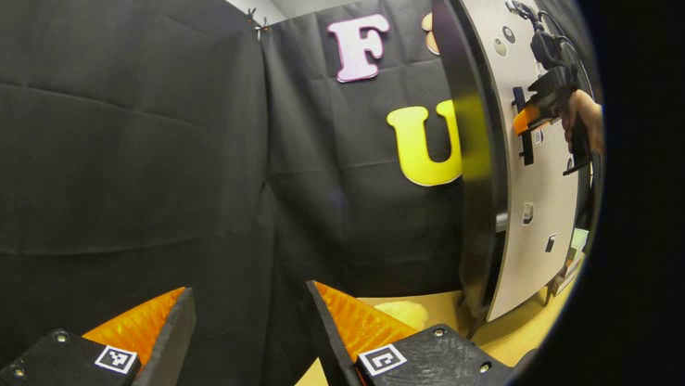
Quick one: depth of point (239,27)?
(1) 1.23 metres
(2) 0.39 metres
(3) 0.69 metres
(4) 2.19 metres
(1) 1.23 metres
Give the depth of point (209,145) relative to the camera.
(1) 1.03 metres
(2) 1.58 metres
(1) 1.03 metres
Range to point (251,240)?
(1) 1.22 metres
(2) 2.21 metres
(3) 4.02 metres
(1) 1.22 metres
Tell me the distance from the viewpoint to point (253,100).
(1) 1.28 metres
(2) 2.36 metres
(1) 1.28 metres
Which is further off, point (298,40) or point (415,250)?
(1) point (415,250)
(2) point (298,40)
(2) point (298,40)
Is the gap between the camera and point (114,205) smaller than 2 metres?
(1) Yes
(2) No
(1) Yes
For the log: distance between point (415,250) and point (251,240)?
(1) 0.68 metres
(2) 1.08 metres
(1) 0.68 metres
